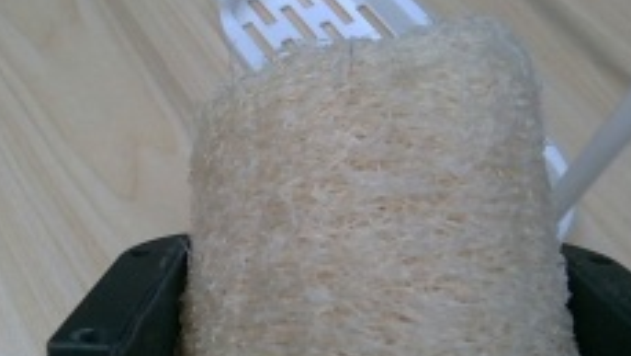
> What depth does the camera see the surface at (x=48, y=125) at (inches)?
8.7 in from the camera.
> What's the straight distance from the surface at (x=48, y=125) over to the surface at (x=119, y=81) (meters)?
approx 0.032 m
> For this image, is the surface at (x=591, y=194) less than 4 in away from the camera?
No
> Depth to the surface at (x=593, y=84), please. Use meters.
0.246 m, roughly.
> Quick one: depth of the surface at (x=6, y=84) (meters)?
I'd estimate 0.231 m.
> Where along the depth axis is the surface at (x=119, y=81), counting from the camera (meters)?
I'd say 0.234 m.
